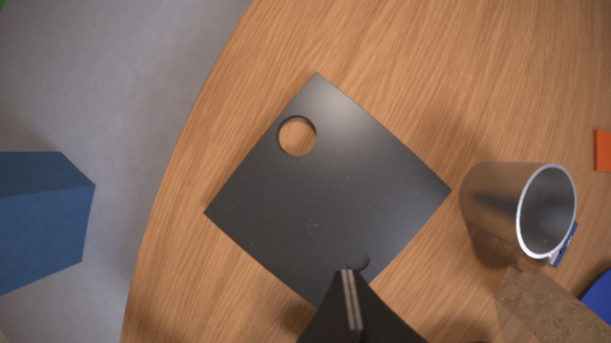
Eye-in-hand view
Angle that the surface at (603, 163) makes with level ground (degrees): 0
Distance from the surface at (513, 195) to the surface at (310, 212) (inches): 7
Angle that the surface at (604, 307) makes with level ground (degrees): 0
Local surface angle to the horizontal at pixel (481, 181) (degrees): 90
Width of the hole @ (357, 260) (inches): 1
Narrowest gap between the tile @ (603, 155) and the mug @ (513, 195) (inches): 7
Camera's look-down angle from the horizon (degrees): 84
